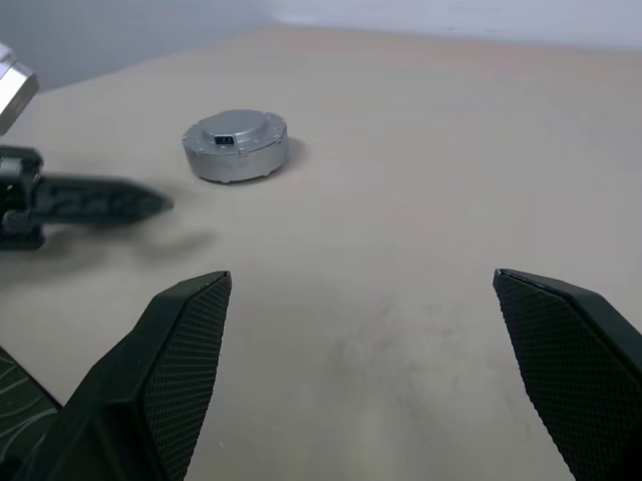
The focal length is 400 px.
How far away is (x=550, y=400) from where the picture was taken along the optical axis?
0.078 metres

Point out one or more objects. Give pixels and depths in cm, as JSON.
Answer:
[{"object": "lid", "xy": [236, 145], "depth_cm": 30.9}]

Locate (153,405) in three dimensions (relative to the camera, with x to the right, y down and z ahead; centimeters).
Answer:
(-2.5, 2.6, 6.0)

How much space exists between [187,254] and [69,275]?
0.241 ft

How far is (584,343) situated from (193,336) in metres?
0.072

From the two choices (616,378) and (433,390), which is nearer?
(616,378)

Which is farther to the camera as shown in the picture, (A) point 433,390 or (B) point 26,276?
(B) point 26,276

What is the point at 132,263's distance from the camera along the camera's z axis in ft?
0.836

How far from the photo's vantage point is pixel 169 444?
64 millimetres

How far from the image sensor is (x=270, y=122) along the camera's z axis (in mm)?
343

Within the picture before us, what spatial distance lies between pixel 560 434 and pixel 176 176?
0.330 metres

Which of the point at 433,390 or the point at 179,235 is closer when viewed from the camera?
the point at 433,390

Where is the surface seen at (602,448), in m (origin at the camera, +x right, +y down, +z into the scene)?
(0.048, 0.035, 0.065)

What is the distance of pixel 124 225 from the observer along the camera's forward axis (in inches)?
11.22

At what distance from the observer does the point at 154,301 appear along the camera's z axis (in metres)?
0.077

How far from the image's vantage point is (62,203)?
243 millimetres

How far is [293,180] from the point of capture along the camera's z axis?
0.329m

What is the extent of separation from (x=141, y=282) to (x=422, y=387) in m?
0.173
